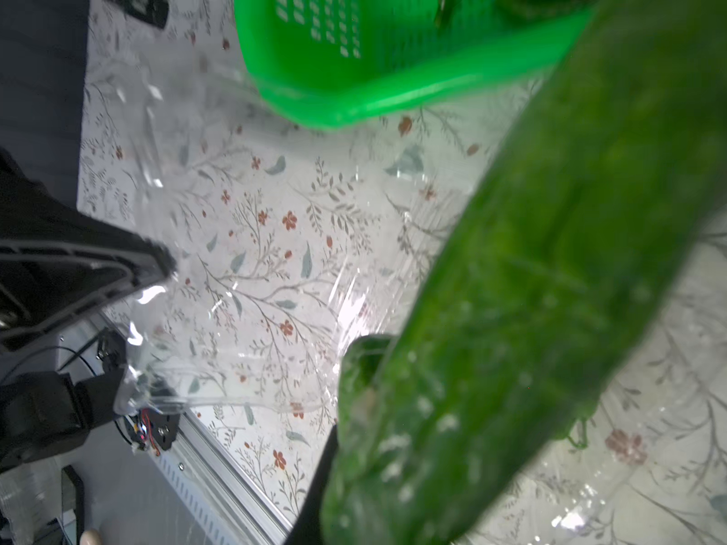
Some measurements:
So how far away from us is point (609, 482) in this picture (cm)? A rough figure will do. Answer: 18 centimetres
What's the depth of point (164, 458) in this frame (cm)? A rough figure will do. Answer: 43 centimetres
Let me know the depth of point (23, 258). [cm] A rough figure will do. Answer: 12 centimetres
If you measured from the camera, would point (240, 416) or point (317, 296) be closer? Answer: point (317, 296)
